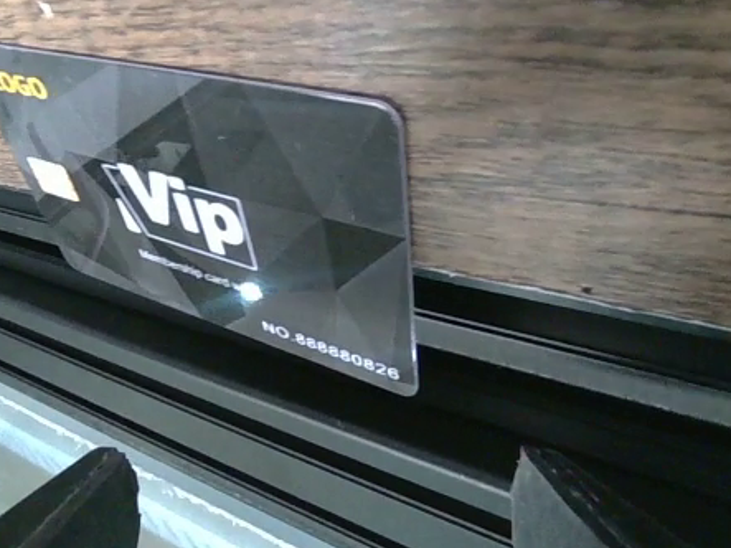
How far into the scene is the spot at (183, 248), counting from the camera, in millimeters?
114 millimeters
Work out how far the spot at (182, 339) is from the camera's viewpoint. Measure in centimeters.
14.6 centimeters
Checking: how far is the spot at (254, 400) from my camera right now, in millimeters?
137 millimeters
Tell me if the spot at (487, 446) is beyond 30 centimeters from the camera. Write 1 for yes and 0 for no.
0
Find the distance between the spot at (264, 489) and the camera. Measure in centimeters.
17.3 centimeters
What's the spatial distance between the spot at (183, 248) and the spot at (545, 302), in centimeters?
6.4 centimeters
